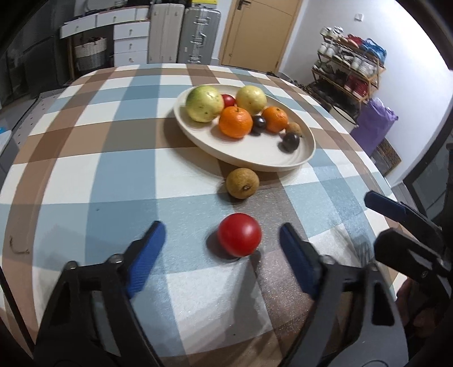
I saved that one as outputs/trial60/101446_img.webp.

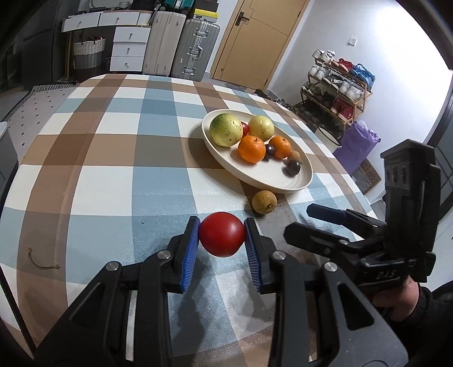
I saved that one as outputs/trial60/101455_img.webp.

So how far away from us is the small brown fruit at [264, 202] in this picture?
7.2 inches
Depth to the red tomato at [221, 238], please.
4.2 inches
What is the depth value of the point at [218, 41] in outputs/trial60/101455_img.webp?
68.5 inches
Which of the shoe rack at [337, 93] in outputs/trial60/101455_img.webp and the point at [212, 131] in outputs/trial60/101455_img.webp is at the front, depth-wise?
the point at [212, 131] in outputs/trial60/101455_img.webp
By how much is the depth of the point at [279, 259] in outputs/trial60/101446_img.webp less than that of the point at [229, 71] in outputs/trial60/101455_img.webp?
78.4 inches
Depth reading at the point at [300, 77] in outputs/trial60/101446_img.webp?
75.1 inches
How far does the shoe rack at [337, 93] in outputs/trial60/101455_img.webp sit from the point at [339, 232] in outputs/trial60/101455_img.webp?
66.1 inches
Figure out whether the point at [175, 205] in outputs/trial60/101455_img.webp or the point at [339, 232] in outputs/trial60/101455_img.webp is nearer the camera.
the point at [175, 205] in outputs/trial60/101455_img.webp
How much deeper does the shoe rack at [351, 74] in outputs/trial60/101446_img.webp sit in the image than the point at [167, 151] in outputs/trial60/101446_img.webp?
32.0 inches
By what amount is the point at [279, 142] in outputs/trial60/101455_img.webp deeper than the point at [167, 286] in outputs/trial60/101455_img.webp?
8.2 inches
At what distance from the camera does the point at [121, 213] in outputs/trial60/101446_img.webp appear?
5.0 inches
